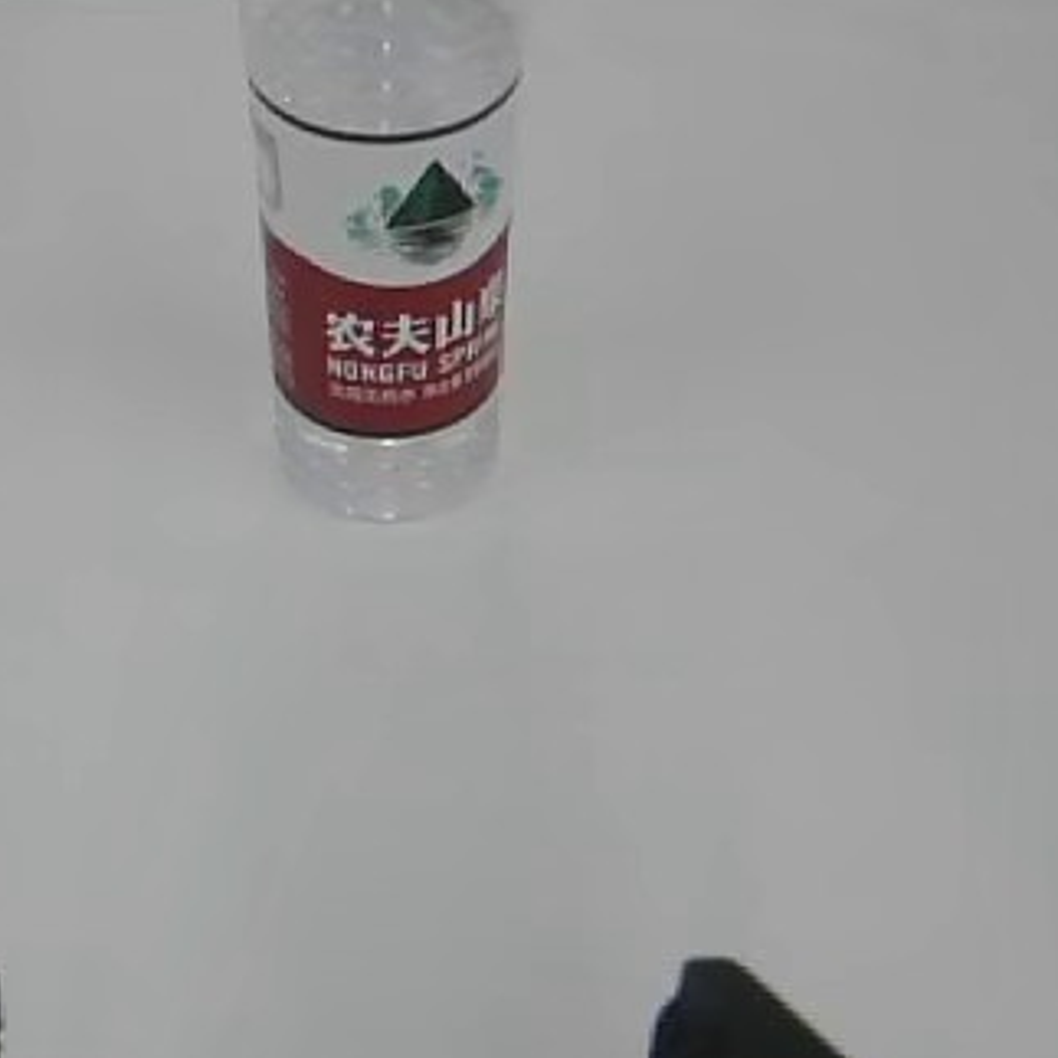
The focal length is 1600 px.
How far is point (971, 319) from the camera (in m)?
0.49
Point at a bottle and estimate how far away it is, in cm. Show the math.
Position in the image: (388, 250)
Endpoints: (263, 237), (509, 237)
Size in pixels = 509 - 263 = 246 px
Real size ≈ 5.9 cm
Distance = focal length × real size / size in pixels = 1600 × 5.9 / 246 = 38.4 cm
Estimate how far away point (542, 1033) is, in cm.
35.3
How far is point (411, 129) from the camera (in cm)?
34.9
